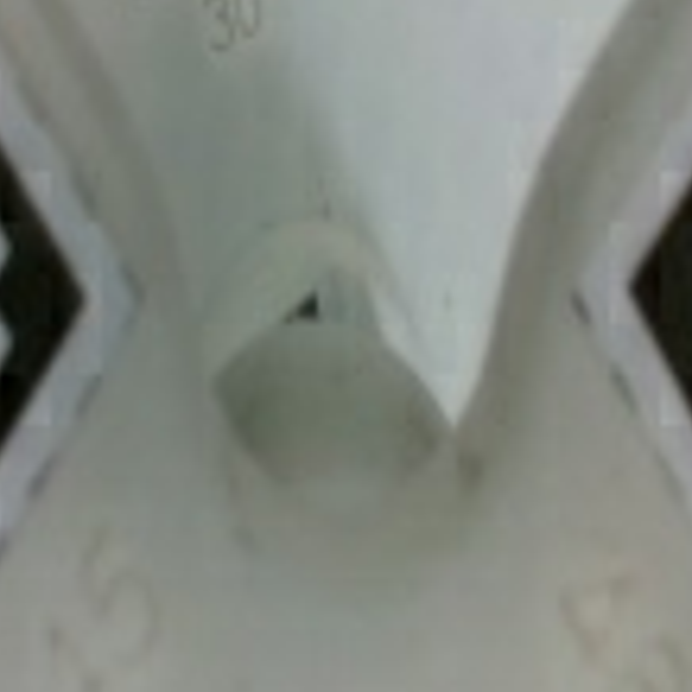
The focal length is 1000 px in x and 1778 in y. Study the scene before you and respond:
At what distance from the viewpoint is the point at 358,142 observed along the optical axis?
0.577 ft

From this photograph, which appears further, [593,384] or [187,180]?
[187,180]

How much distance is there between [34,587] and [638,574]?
0.127ft

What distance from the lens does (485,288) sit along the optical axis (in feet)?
0.593

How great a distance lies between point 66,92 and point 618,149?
3.3 cm

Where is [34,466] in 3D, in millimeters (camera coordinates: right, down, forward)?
(-20, 4, 62)

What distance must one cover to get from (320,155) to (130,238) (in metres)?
0.116

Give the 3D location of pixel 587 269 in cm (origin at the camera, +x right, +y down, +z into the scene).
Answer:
(1.5, -0.3, 6.2)

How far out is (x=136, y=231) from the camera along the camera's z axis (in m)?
0.061

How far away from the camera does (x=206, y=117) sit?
17.3 cm

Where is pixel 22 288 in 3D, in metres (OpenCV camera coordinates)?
(-0.020, -0.002, 0.060)

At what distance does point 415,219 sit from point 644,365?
4.55 inches

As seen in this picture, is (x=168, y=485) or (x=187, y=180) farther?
(x=187, y=180)

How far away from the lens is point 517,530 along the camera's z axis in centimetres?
6.5

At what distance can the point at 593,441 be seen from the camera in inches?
2.54

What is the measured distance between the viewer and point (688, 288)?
6.3 centimetres

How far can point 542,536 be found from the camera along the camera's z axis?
2.58 inches

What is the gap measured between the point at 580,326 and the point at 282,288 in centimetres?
11.0

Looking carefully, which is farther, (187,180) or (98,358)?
(187,180)

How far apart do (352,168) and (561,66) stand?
0.123 ft

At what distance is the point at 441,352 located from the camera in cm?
18.1
